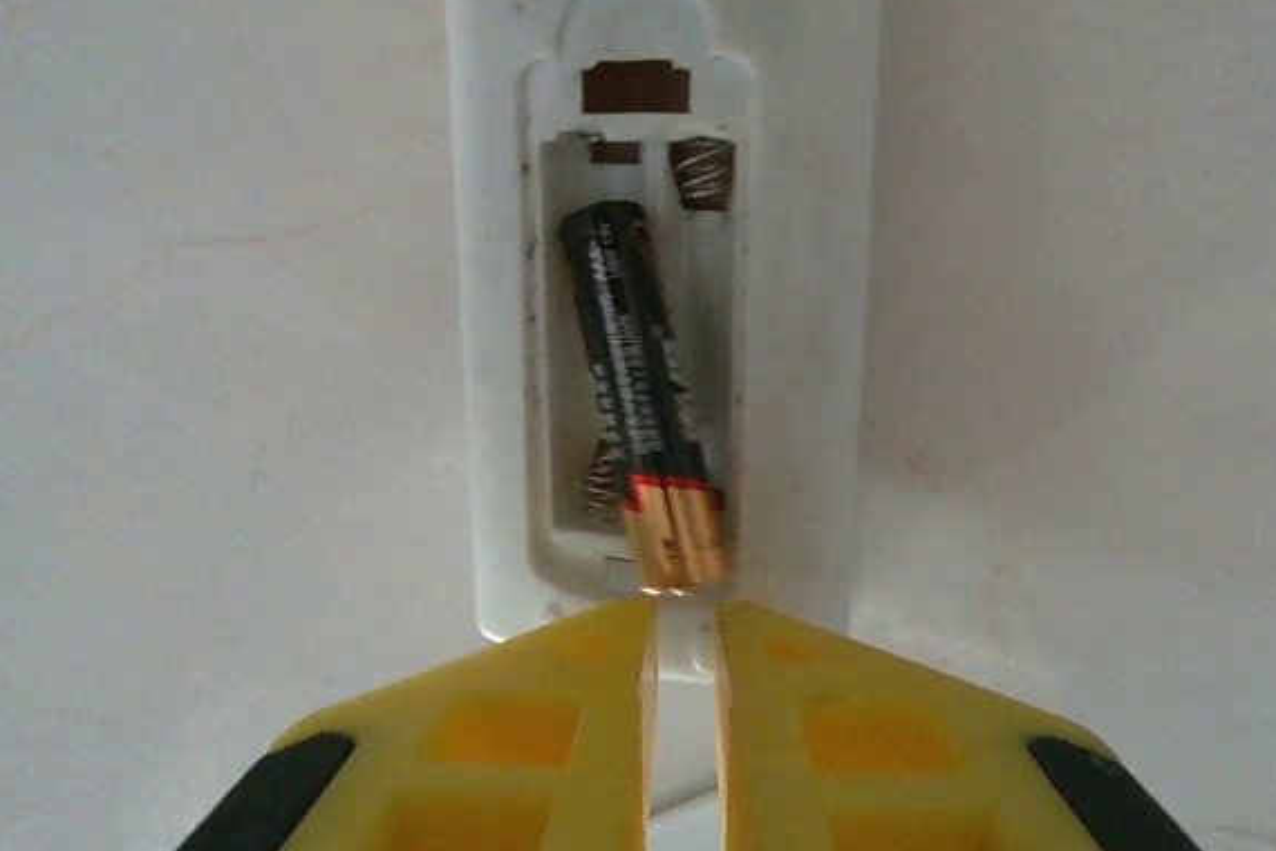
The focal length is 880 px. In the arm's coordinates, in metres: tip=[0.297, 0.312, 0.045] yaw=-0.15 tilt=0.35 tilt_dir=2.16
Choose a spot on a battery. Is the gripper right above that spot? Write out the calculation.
Battery: at (641, 393)
Going straight down, the gripper lands at: (701, 612)
Error right in the image ≈ -0.008 m
Error up in the image ≈ 0.025 m
Image right, in the arm's axes = (cos(yaw), sin(yaw)) = (cos(-0.15), sin(-0.15)) = (0.989, -0.149)
Image up, in the arm's axes = (-sin(yaw), cos(yaw)) = (0.149, 0.989)
Move = error right * image right + error up * image up = -0.008 * (0.989, -0.149) + 0.025 * (0.149, 0.989) = (-0.004, 0.026) m
New position = tip + move = (0.297, 0.312) + (-0.004, 0.026) = (0.293, 0.338) m
Length of the move = sqrt((-0.004)^2 + 0.026^2) = 0.026 m
Lined up (within 0.02 m)? 0.026 >= 0.02, so no
